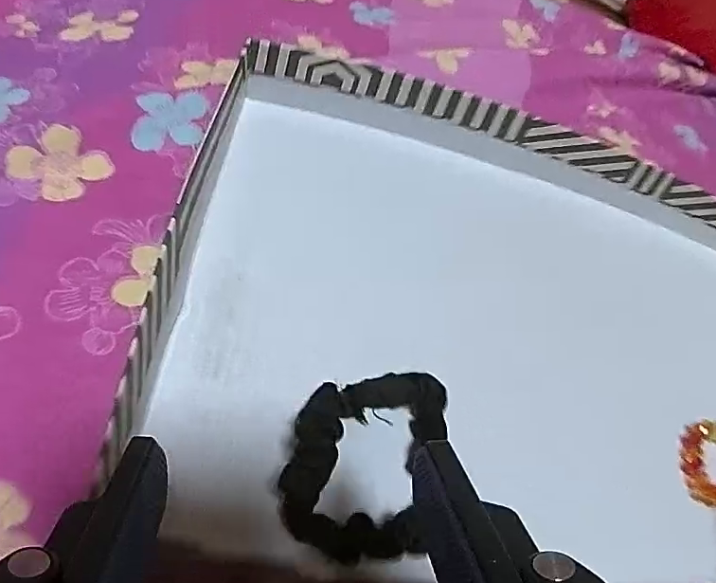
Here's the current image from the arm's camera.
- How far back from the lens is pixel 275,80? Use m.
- 0.272 meters, roughly.
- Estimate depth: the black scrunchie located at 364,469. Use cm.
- Close to 18.5 centimeters.
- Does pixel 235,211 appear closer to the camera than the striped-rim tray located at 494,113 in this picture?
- yes
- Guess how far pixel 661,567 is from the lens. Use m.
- Its depth is about 0.193 meters.
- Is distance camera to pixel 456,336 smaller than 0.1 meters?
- no
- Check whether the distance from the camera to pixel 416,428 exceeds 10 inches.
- no
